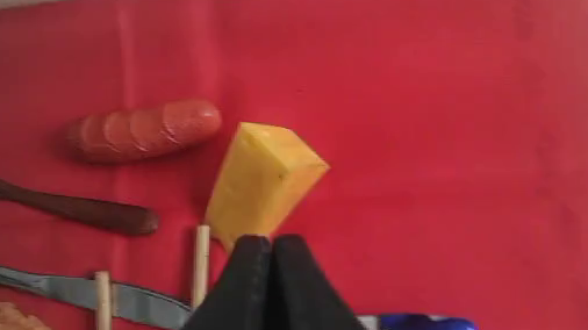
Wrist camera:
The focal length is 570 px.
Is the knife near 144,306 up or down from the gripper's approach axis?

Down

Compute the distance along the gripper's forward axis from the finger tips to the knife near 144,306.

About 14.4cm

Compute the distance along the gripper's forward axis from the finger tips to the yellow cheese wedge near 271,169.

About 14.0cm

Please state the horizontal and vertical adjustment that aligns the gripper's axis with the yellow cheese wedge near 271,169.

Right: 0.4cm and down: 4.4cm

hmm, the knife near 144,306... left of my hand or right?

Left

